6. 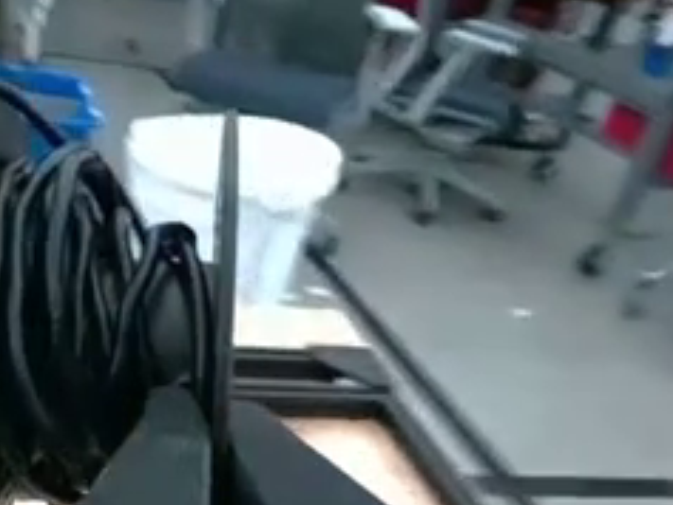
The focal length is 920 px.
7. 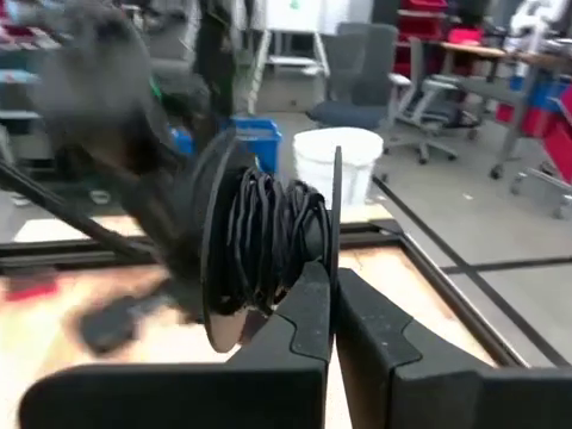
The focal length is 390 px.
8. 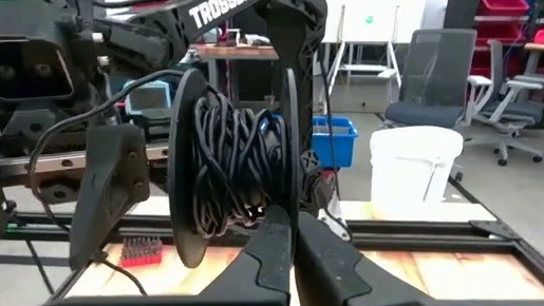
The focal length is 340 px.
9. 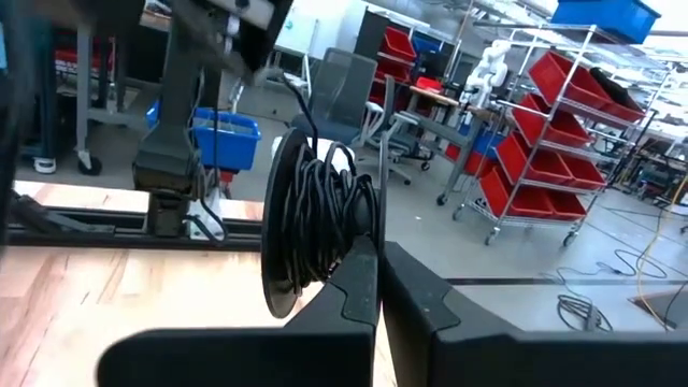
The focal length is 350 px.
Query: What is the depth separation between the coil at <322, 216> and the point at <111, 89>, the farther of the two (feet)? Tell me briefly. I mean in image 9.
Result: 7.5 ft farther.
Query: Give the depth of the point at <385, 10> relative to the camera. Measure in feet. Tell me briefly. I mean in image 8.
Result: The depth is 13.8 ft.
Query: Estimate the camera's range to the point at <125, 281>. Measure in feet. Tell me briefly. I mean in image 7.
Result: 2.0 ft.
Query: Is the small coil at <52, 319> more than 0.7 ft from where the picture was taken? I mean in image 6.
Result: nope
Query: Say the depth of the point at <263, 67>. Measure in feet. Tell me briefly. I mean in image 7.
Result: About 15.9 ft from the camera.
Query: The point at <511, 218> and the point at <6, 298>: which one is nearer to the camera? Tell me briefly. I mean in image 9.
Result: Pretty sure it's the point at <6, 298>.
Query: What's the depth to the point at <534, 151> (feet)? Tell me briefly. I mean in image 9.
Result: Its depth is about 8.8 ft.
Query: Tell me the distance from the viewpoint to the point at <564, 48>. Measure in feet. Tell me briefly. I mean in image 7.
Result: 8.6 ft from the camera.
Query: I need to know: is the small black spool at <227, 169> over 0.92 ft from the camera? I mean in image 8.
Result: nope
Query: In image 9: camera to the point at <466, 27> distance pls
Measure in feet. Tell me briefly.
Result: I'd say 16.4 ft.
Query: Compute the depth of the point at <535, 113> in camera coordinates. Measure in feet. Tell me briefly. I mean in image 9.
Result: 8.6 ft from the camera.
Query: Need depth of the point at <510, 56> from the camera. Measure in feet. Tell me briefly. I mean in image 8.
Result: Approximately 11.5 ft.
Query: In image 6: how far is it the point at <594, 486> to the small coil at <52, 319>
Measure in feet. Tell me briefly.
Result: It comes to 7.5 ft.
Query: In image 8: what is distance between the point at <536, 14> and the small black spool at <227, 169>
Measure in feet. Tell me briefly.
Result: About 15.4 ft apart.
